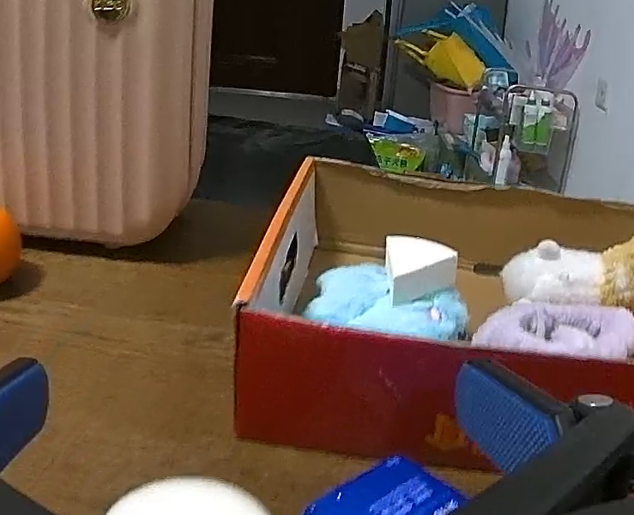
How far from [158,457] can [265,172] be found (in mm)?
998

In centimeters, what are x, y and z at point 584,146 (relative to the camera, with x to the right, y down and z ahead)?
(82.8, -32.5, 183.4)

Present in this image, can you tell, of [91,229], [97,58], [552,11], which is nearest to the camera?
[97,58]

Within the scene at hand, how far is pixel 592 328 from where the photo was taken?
31.0 centimetres

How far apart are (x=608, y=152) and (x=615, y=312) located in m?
1.530

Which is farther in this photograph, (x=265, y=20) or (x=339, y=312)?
(x=265, y=20)

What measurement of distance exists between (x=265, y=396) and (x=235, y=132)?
1.037 metres

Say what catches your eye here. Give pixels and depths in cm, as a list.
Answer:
- box (344, 389): 26.4 cm
- white ball (190, 505): 20.6 cm
- blue packet (383, 500): 22.5 cm

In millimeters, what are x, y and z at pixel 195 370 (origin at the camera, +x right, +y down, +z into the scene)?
(-63, 60, 331)

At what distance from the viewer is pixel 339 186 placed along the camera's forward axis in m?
0.462

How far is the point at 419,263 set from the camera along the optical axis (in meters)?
0.339

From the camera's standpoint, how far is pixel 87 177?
404 millimetres

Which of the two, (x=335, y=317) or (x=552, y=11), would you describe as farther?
(x=552, y=11)

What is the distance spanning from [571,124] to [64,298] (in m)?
1.851

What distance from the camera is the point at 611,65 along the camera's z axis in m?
1.642

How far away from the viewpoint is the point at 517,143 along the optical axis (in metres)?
1.880

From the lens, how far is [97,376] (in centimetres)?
31.5

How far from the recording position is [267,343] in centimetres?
25.8
